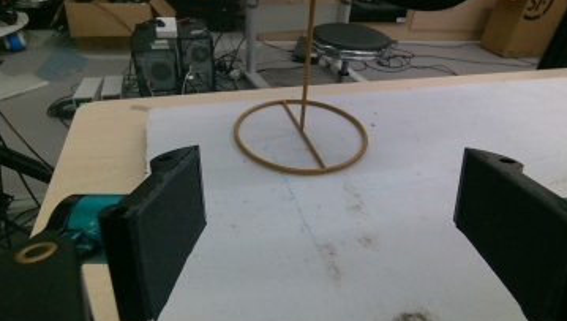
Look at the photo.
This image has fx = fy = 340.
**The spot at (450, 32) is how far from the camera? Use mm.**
Roughly 2983 mm from the viewpoint.

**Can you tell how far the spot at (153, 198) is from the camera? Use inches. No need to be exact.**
Depth: 3 in.

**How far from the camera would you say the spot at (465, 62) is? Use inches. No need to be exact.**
Close to 103 in.

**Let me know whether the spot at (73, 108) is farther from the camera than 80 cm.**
Yes.

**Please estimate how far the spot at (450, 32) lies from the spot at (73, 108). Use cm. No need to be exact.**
Straight line: 298 cm.

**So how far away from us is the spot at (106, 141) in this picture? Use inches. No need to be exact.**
The depth is 16 in.

